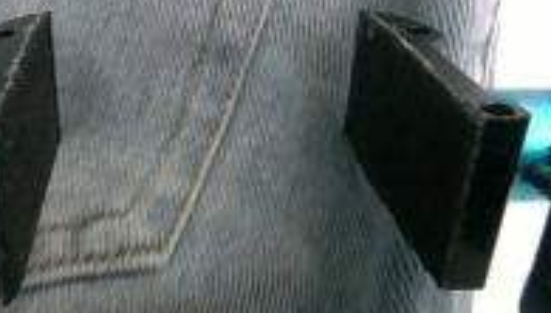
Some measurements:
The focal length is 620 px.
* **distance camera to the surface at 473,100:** 7.7 cm
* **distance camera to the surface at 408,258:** 9.3 cm
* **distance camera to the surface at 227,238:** 9.4 cm
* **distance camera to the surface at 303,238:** 9.5 cm
